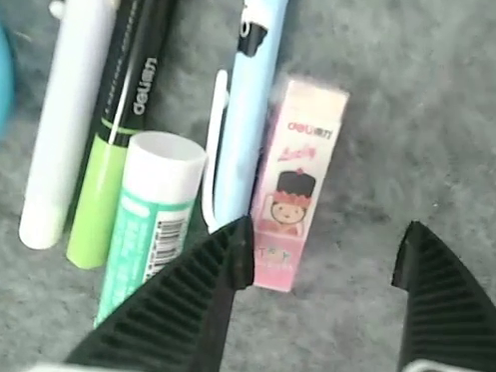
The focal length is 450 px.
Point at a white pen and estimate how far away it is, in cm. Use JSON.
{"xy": [79, 83], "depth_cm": 11.7}
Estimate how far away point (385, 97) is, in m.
0.124
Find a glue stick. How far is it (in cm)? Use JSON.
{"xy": [149, 212], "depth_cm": 11.3}
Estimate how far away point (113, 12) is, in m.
0.114
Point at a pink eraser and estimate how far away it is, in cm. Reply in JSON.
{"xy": [298, 177], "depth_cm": 11.5}
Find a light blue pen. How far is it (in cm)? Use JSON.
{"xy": [258, 53], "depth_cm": 11.3}
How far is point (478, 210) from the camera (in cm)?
13.4
